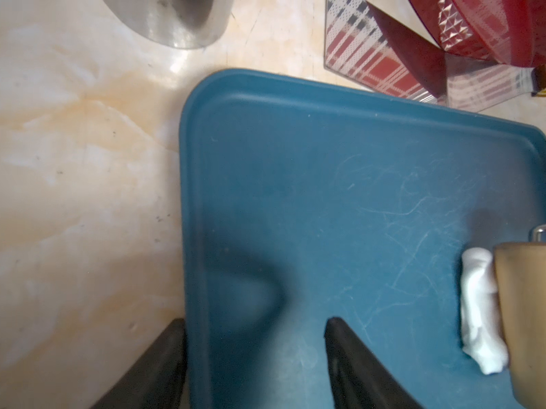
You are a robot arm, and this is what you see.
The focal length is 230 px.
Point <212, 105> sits 11.3 cm from the camera.
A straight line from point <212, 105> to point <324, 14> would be 11.5 cm long.
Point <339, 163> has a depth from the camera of 14.4 cm.
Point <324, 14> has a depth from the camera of 16.4 cm.
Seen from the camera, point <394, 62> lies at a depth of 19.2 cm.
